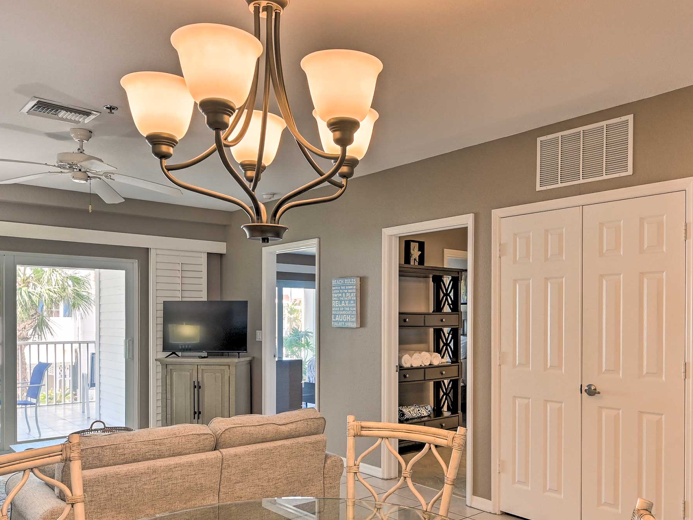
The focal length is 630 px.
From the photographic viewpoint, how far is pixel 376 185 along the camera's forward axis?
5271 millimetres

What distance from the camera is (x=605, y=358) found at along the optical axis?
3.53 metres

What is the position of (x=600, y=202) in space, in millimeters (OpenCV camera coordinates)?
(1512, -324, 3623)

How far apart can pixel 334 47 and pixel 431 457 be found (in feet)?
13.0

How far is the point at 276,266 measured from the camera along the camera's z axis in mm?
6756

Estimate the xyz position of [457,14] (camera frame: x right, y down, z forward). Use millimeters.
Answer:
(463, -977, 2626)

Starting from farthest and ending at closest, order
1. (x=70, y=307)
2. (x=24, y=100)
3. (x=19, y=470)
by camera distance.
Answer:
(x=70, y=307) → (x=24, y=100) → (x=19, y=470)

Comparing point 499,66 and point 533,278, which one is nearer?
point 499,66

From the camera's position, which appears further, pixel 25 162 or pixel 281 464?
pixel 25 162

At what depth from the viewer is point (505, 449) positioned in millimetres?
4067

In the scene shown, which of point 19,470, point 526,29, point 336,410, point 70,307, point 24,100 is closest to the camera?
point 19,470

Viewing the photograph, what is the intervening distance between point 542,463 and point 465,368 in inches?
63.4

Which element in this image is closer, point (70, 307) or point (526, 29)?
point (526, 29)

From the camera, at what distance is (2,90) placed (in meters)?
3.66

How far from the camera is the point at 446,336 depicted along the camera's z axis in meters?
5.84

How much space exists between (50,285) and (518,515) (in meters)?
5.11

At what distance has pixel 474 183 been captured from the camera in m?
4.44

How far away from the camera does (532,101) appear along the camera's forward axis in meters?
3.56

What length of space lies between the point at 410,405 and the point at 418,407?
0.08 meters

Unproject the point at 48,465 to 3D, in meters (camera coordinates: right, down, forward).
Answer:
(-1.07, 0.76, 2.31)

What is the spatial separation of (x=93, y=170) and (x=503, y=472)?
3.28m

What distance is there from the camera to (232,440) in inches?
119

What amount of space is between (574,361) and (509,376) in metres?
0.53
